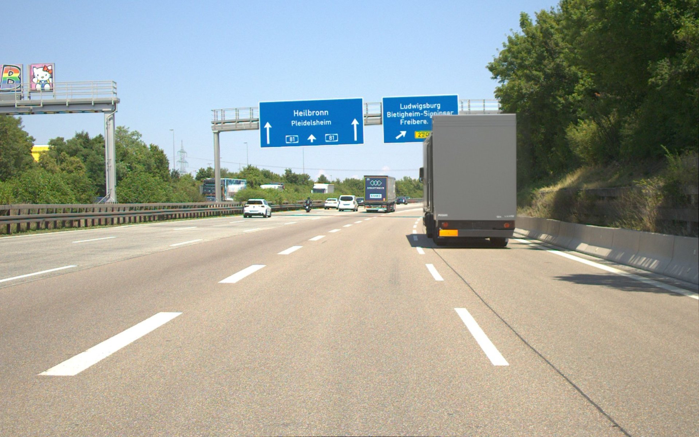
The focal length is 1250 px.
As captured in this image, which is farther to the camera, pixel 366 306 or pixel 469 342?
pixel 366 306

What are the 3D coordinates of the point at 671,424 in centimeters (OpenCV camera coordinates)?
(226, 146, 870)

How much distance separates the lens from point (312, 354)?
41.1 feet

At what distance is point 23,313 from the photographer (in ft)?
53.2

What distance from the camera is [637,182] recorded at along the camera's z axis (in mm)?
38026

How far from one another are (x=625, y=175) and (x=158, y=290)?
91.4 ft

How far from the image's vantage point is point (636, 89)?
149 ft

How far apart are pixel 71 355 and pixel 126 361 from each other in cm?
72

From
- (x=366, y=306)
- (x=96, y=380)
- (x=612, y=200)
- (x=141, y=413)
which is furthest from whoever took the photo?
(x=612, y=200)

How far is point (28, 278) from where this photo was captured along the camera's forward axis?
2292 centimetres

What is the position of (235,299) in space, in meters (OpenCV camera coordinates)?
(-1.71, 1.29, 19.03)

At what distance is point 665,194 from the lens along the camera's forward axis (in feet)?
109

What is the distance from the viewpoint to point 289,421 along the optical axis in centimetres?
870

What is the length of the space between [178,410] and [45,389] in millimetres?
1498

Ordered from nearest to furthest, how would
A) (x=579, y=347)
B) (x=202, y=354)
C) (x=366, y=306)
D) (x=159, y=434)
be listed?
(x=159, y=434) → (x=202, y=354) → (x=579, y=347) → (x=366, y=306)

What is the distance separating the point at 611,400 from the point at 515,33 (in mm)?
59224

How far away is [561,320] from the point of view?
15.9 meters

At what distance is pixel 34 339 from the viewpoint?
13.5m

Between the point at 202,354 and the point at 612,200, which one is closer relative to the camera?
the point at 202,354

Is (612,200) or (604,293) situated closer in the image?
(604,293)

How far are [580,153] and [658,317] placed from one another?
155 feet

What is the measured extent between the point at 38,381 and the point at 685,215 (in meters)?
23.1

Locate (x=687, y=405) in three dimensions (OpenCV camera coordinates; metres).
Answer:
(2.61, 1.46, 9.58)
